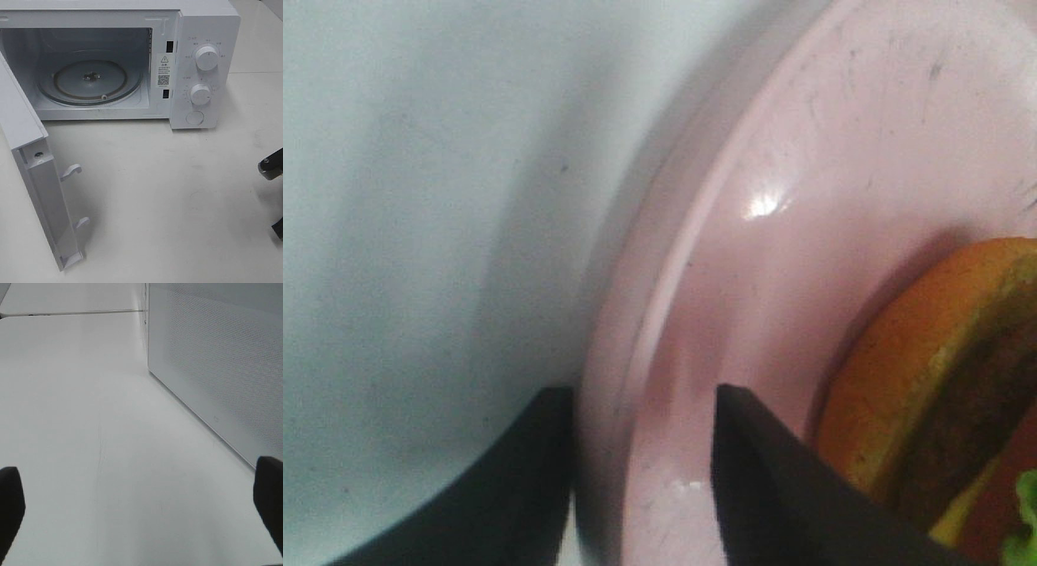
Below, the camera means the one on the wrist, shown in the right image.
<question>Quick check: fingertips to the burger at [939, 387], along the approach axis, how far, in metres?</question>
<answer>About 0.017 metres, forward only.</answer>
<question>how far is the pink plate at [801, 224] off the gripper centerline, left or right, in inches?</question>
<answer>Best guess: 1.4 inches right.</answer>
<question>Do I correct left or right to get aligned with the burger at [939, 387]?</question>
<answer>Right.</answer>
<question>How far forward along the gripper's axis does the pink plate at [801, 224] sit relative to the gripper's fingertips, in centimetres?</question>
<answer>Close to 2.8 centimetres.</answer>
